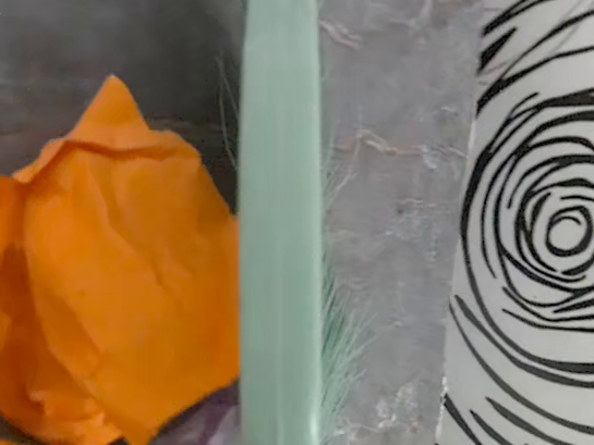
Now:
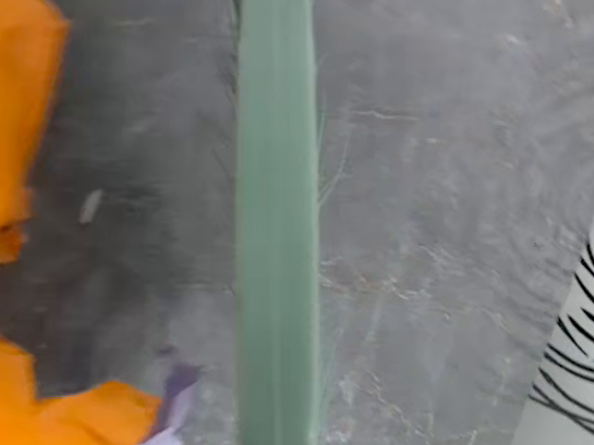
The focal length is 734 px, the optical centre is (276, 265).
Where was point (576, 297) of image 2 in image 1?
[473, 377]
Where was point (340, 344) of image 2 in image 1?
out of view
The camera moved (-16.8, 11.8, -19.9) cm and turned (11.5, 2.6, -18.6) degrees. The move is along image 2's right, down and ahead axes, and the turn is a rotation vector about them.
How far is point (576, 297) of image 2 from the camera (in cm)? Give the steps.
In image 1: (473, 377)
Lens distortion: small, but non-square pixels can throw off triangulation
Depth ≈ 52.0 cm
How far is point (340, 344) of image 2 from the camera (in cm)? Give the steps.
In image 1: out of view, so can't triangulate
Depth ≈ 28.8 cm
